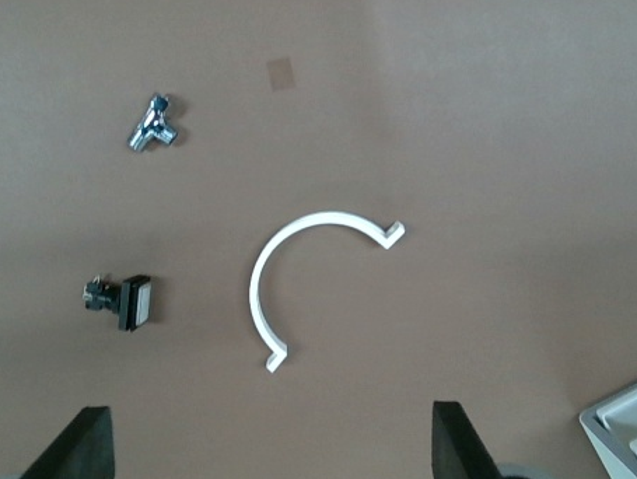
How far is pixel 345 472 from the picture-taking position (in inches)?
23.79

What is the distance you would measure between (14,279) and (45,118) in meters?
0.169

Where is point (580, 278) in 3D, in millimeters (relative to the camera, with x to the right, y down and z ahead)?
(275, 40, 575)

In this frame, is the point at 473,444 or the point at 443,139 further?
the point at 443,139

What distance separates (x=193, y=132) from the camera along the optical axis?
53.4cm

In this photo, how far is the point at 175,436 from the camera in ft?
1.935

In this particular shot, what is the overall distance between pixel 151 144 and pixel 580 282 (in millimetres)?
465

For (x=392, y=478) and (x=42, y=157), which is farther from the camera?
(x=392, y=478)

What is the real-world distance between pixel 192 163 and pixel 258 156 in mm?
66

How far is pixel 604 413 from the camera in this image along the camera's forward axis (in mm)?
585

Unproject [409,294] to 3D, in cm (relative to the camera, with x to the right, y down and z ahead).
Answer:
(9.5, 5.7, 57.2)

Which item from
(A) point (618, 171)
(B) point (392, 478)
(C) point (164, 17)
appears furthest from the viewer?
(B) point (392, 478)

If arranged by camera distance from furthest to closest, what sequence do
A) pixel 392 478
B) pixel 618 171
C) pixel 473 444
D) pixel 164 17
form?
pixel 392 478 > pixel 618 171 > pixel 164 17 > pixel 473 444

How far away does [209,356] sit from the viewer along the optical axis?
0.575 metres

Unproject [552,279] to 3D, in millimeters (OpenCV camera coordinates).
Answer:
(245, 41, 575)

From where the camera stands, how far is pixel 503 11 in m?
0.525

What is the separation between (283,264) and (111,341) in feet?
0.651

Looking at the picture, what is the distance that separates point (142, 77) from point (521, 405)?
52.5 cm

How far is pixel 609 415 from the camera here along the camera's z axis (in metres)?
0.585

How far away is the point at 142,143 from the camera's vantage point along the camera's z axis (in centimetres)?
52.5

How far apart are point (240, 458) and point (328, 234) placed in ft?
0.863

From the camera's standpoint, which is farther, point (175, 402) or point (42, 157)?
point (175, 402)

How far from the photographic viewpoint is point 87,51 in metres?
0.517
